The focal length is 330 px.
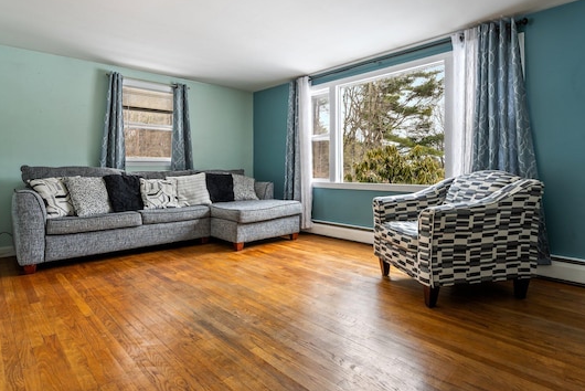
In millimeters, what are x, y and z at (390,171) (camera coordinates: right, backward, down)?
(1173, -3915, -288)

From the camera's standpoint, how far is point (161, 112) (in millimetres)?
4605

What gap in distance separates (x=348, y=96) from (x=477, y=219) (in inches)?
107

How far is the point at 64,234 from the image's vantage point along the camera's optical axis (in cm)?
304

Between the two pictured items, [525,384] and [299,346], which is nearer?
[525,384]

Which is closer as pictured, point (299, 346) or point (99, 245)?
point (299, 346)

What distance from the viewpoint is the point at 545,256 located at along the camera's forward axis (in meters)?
2.61

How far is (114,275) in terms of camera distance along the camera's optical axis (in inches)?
111

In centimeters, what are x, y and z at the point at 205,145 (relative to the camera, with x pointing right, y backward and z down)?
(-132, -505, -77)

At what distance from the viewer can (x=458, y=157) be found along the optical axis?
10.2 feet

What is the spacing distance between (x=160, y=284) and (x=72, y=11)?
2.34 metres

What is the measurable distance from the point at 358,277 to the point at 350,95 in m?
2.56

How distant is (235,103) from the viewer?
5377 millimetres

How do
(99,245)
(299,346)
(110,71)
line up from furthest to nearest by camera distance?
(110,71) → (99,245) → (299,346)

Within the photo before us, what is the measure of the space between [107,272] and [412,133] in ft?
11.2

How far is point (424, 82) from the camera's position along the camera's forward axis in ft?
12.0

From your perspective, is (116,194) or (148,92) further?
(148,92)

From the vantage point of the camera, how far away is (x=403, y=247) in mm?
2353

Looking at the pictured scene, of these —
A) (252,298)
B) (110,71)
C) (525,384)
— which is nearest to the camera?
(525,384)

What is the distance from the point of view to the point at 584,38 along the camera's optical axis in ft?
8.04

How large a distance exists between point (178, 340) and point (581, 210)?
3.02 m

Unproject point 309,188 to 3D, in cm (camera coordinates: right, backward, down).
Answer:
(24, -456, -10)

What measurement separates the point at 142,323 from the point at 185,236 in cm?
198
